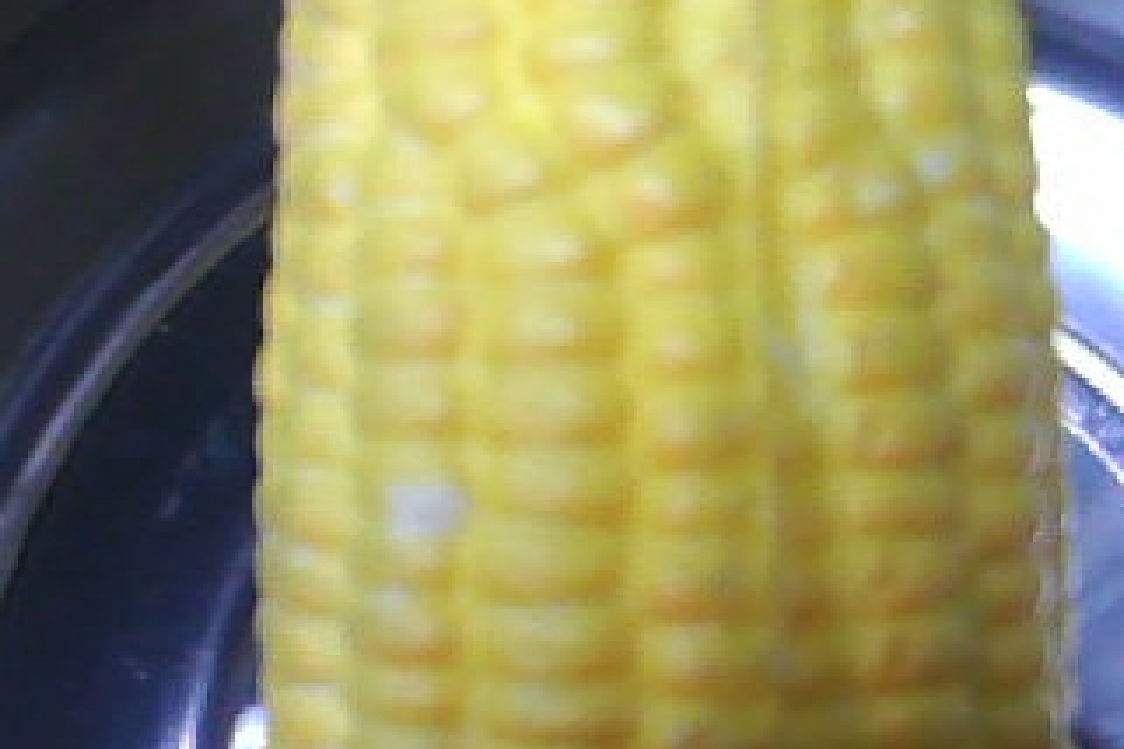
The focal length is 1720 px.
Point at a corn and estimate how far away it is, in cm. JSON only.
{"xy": [663, 502], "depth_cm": 7.9}
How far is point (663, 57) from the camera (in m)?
0.082
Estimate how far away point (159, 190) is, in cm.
19.2
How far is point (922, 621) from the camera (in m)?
0.084
